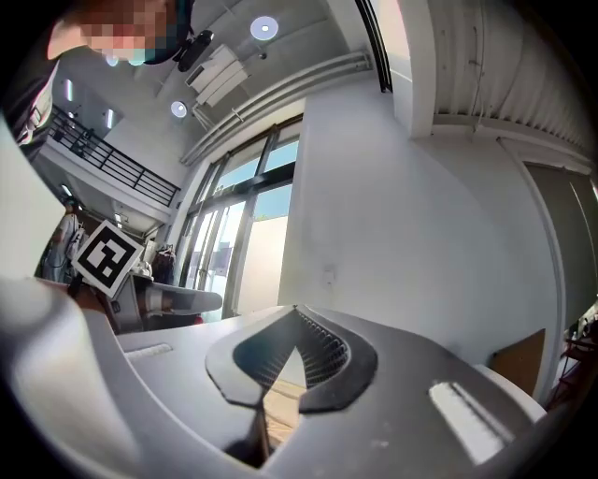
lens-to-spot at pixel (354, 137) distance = 119 cm
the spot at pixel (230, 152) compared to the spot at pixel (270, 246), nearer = the spot at pixel (270, 246)
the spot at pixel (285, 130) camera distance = 265 cm
